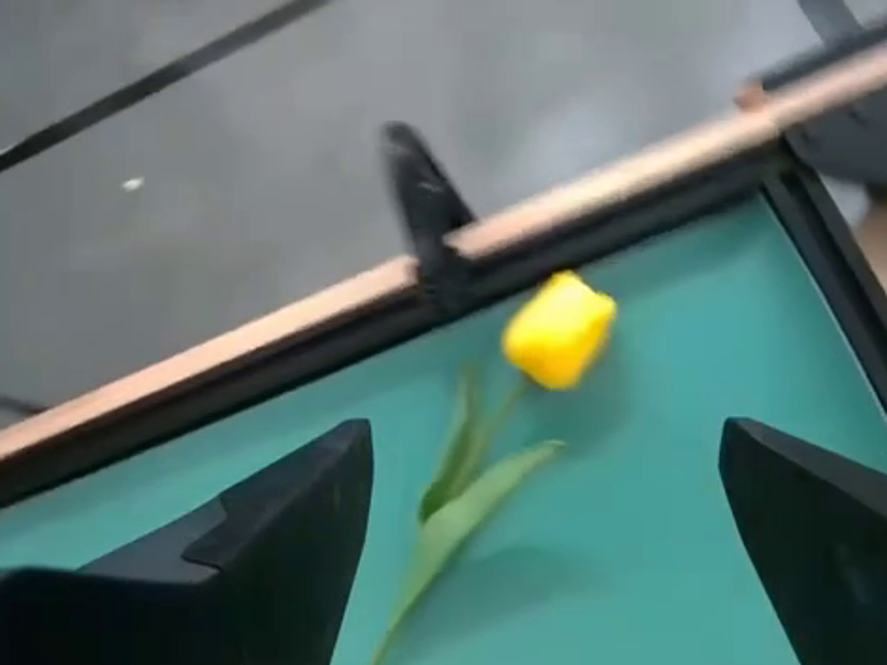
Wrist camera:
> If we want the gripper farther from the long green leaf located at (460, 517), do we nudge it right or left?
right
> What should the robot do to move the long green leaf located at (460, 517) to where the yellow tulip located at (556, 332) is? Give the distances along the camera's left/right, up/down and forward/back. I need it in millimetres. Use signs: + is right and up and forward.
[+38, +73, +2]
